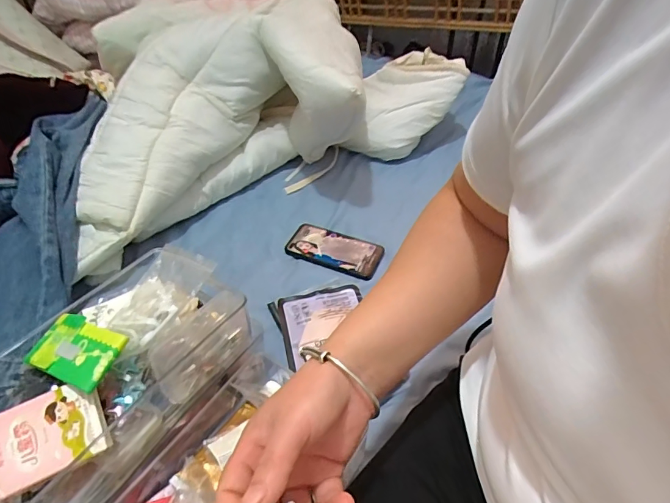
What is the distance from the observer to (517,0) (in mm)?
1157

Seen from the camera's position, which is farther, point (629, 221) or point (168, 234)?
point (168, 234)

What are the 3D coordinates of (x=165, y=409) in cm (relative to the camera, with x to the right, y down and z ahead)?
(-17.8, 16.5, 45.0)

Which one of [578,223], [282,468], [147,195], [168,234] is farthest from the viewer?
[168,234]

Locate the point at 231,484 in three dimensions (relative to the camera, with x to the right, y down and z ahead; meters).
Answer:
(-0.066, 0.150, 0.277)

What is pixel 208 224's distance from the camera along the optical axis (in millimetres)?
738

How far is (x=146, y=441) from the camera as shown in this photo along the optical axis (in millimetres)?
402

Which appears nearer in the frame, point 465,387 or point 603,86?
point 603,86

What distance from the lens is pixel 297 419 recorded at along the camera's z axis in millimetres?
270

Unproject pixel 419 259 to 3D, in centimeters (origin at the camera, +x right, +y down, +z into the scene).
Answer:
(6.9, 0.6, 35.0)

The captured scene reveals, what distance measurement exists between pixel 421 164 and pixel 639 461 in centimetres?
79.7

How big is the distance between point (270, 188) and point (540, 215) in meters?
0.677

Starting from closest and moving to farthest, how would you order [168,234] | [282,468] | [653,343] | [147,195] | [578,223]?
[653,343] → [578,223] → [282,468] → [147,195] → [168,234]

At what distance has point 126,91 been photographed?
2.318ft

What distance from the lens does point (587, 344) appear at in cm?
17.0

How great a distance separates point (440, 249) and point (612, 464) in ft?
0.668

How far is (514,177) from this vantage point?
0.705 feet

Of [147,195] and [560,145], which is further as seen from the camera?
[147,195]

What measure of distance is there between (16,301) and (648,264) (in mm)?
668

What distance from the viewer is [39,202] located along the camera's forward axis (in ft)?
1.961

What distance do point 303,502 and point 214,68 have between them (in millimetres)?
729

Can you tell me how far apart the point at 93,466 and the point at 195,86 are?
61.4 cm

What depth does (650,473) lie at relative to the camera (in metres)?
0.149
